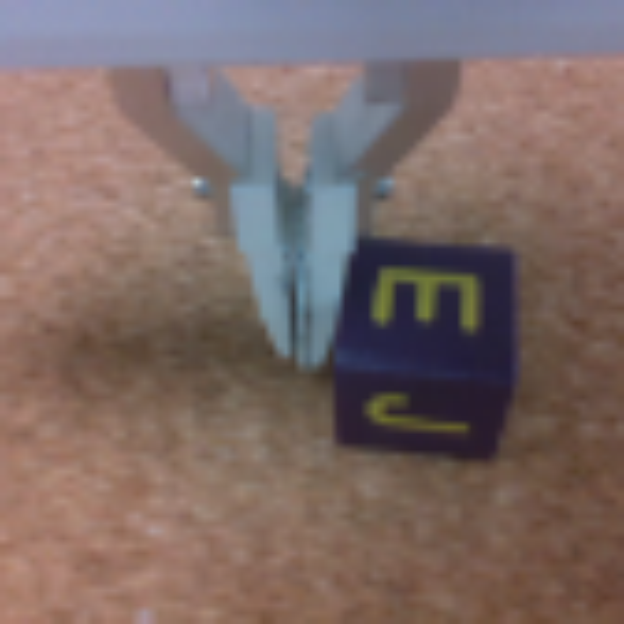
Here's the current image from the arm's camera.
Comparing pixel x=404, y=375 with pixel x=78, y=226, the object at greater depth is pixel x=78, y=226.
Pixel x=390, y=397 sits 16.5 cm from the camera.
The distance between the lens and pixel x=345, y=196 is 15.1 cm.
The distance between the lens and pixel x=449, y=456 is 17.2 cm.
